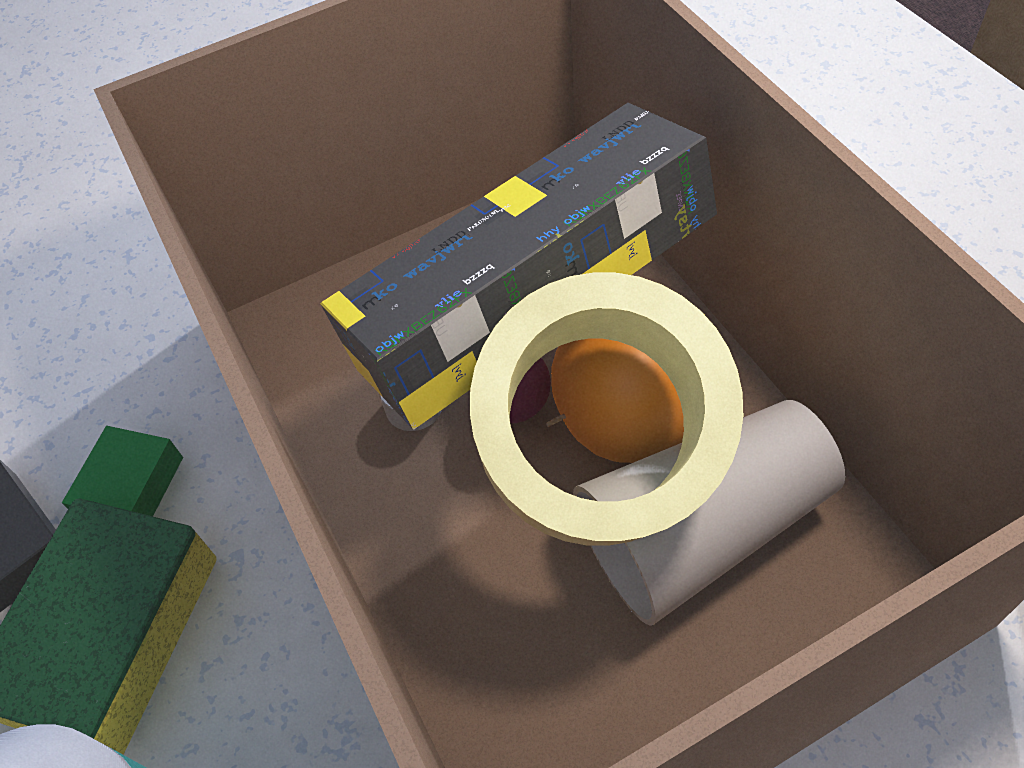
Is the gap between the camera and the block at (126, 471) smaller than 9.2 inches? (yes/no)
no
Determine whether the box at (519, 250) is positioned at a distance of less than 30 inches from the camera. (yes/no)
yes
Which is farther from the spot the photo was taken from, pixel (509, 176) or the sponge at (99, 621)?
pixel (509, 176)
